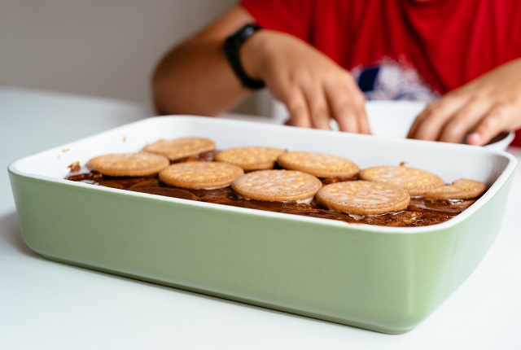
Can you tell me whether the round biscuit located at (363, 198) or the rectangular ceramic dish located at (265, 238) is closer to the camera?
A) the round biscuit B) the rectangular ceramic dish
B
